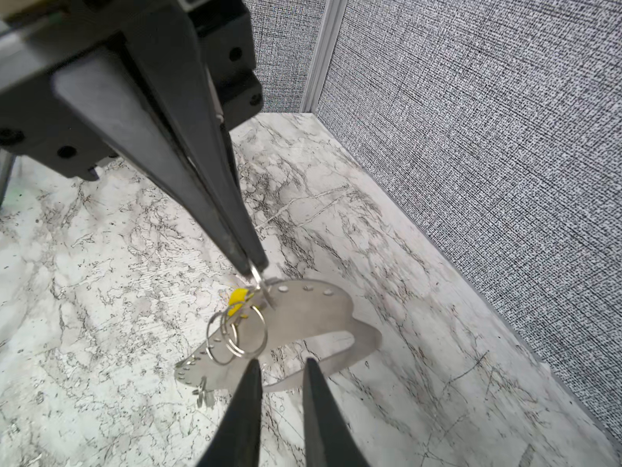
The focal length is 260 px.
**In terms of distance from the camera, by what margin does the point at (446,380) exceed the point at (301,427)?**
9.3 cm.

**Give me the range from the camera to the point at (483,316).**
48.6 cm.

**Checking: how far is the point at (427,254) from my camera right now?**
54.7 cm.

